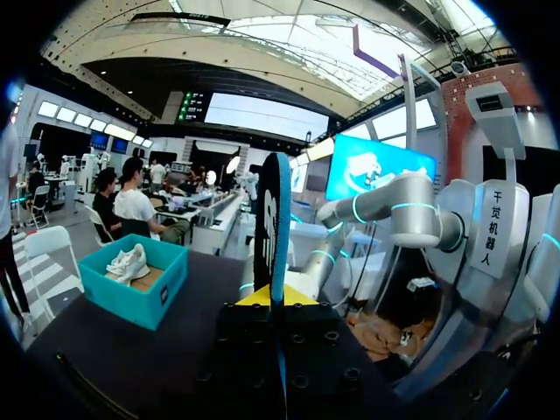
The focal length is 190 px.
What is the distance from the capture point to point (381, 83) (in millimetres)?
3427

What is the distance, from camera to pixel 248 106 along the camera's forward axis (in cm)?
581.8

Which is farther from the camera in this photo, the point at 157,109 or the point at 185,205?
the point at 157,109

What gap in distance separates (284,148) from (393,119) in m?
4.512

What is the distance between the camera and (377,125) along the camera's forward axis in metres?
3.100

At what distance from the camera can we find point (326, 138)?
19.471ft

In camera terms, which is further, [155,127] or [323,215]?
[155,127]

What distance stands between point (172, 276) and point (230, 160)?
6.451 meters

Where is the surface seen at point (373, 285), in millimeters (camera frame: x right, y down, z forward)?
(1086, 820, 1817)

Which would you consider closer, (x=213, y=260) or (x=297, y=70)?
(x=213, y=260)

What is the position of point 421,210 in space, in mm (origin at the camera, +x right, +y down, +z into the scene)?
(322, -9, 328)

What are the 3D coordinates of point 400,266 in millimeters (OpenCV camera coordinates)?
(1267, 543, 1573)

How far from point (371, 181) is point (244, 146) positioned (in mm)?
5905

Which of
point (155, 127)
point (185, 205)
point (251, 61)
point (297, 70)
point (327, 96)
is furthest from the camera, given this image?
point (155, 127)

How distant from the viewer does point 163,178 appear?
488.1cm

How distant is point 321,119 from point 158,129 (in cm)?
641.3

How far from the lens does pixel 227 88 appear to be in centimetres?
535.3

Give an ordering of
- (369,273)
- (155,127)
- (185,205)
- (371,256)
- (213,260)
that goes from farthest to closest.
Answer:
(155,127)
(185,205)
(371,256)
(369,273)
(213,260)

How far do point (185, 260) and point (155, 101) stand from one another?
7745 millimetres

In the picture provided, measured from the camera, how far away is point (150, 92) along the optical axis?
14.959ft

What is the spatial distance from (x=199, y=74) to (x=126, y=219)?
5.942m

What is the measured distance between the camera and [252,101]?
578.8 cm

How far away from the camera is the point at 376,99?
4.085 m
